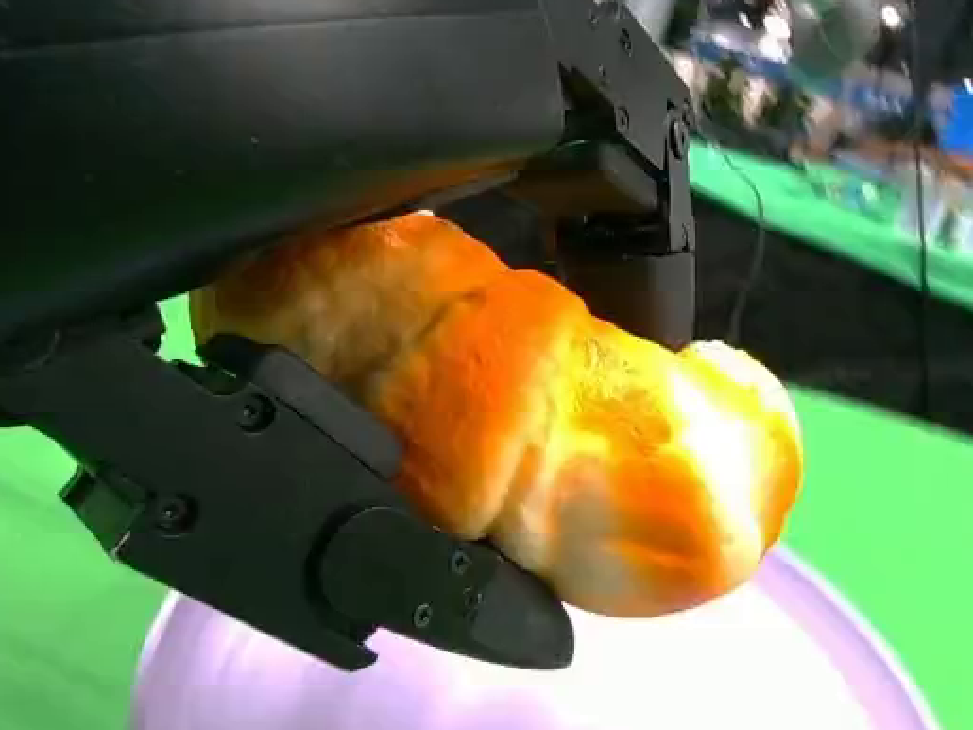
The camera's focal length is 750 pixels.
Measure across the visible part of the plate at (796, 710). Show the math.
True span ≈ 18.3 cm
Edge pixels: (138, 677), (905, 677)
Span in pixels = 905 − 138 = 767 px
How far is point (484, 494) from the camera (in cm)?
10.1
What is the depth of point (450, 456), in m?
0.100
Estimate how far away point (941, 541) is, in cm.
35.4
